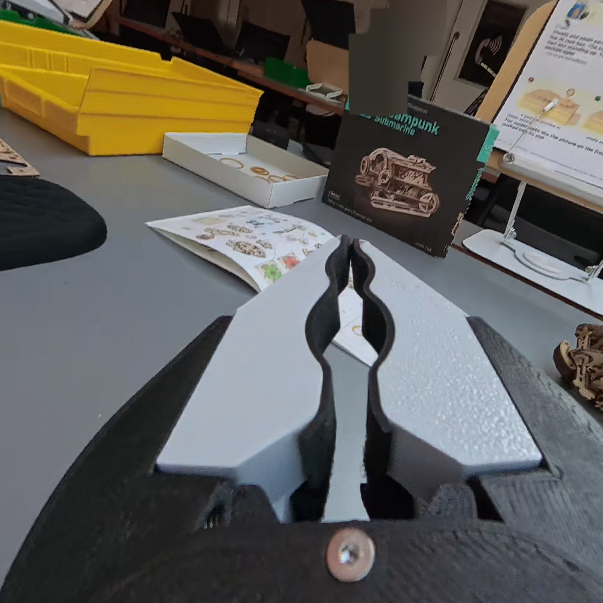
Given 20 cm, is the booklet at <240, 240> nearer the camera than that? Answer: No.
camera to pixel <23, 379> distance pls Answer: I'd say 23.2 cm.
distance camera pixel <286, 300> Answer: 10.3 cm.
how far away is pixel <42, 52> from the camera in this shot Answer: I'd estimate 58.2 cm.
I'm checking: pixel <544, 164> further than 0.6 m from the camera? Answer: No.
